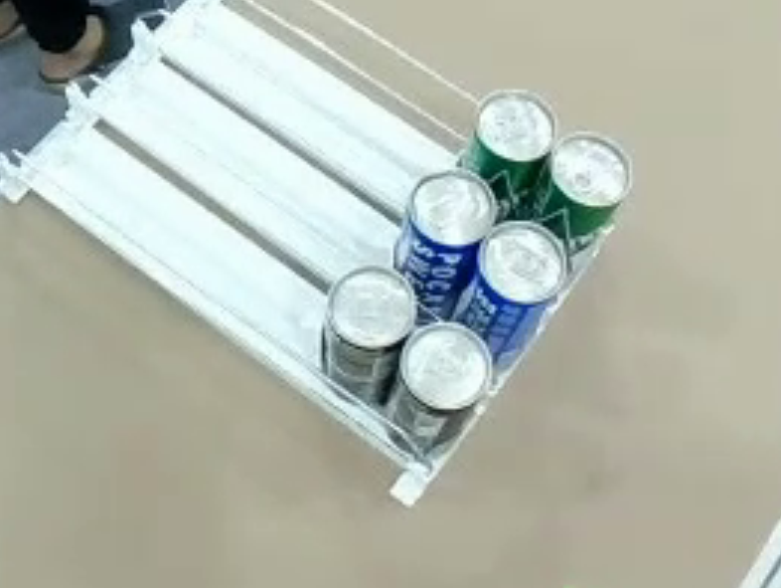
The width of the dark can seen at (x=368, y=302) is 46 millimetres.
The blue beverage can seen at (x=454, y=207) has a depth from the camera of 617 millimetres.
The distance from the camera to the green can seen at (x=514, y=129) is 638 millimetres.
Along the camera's viewing axis, the dark can seen at (x=368, y=302) is 615 millimetres out.
